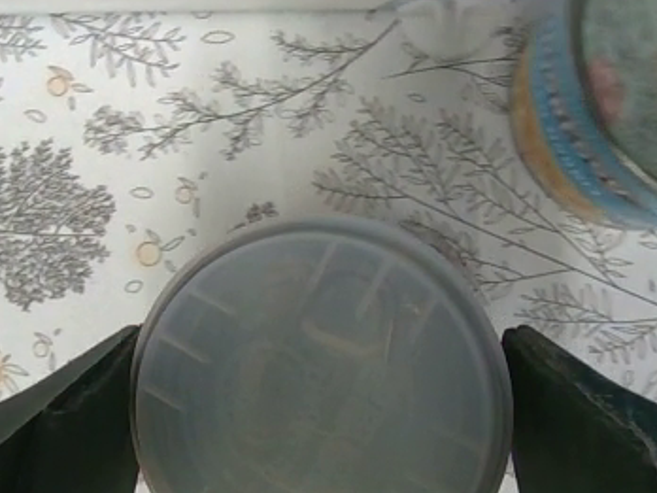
| farther target (point (548, 454), point (133, 110)) | point (133, 110) |
| point (503, 388) depth value | 12 cm |
| point (610, 153) compared to point (272, 59), nearer | point (610, 153) |
| point (229, 155) distance from lens | 27 cm |
